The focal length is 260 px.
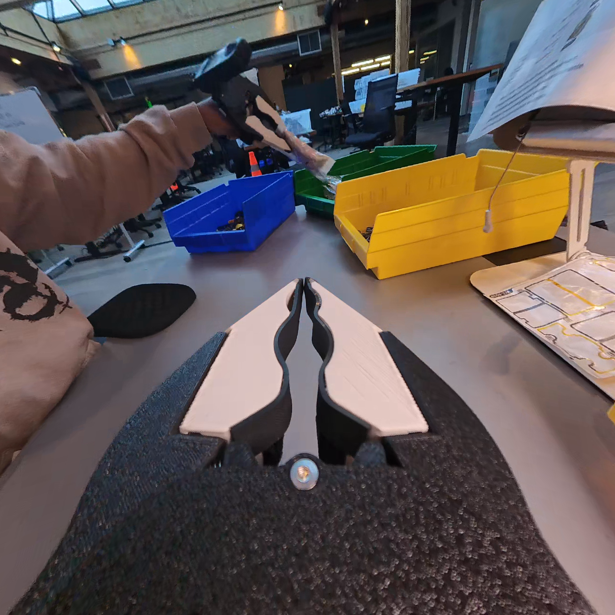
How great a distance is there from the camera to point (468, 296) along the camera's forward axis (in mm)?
317

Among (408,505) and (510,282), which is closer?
(408,505)

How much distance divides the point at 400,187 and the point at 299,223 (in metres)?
0.255

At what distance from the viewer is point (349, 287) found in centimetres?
38.0

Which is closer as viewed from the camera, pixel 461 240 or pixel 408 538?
pixel 408 538

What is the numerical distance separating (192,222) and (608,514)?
74.3cm

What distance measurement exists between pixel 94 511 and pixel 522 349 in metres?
0.310

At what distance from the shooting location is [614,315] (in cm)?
23.6

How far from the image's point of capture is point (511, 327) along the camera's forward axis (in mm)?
265

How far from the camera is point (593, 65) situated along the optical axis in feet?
0.561

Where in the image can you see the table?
[416,316]

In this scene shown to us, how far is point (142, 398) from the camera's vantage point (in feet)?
0.932

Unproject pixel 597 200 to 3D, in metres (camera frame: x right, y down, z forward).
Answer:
(2.077, -0.768, 1.849)

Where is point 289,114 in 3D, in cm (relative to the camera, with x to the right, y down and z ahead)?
(-18.1, -189.2, 253.4)

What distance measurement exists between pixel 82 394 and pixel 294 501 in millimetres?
378

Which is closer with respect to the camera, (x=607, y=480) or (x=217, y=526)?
(x=217, y=526)

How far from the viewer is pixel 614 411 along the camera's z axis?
0.157m

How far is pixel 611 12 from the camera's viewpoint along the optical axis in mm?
170
